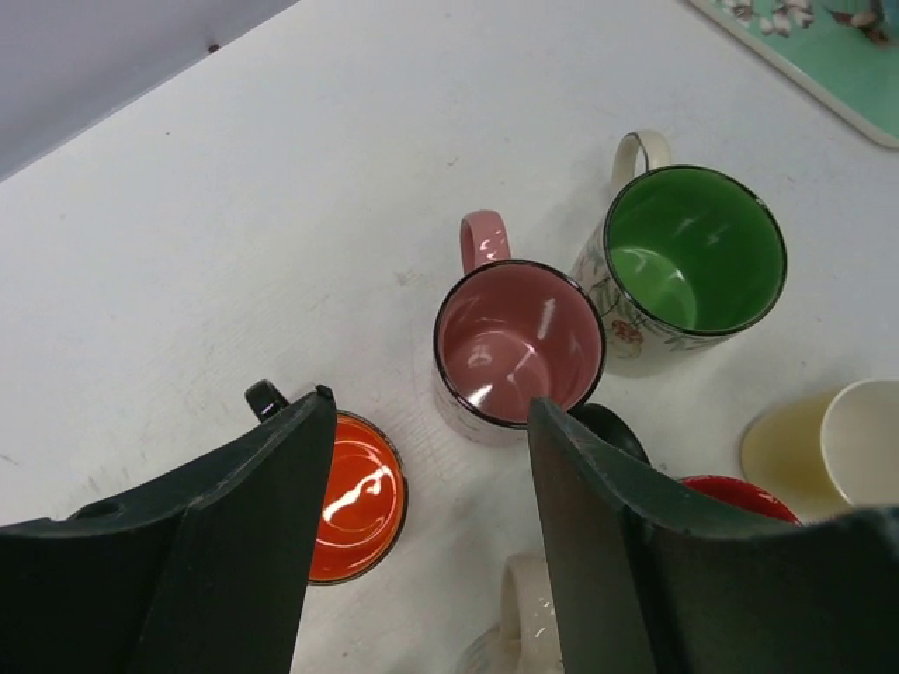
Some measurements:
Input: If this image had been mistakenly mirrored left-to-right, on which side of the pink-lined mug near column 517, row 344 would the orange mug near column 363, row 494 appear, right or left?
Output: right
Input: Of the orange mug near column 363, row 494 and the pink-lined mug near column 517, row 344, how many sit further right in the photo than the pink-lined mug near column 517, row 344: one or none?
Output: none
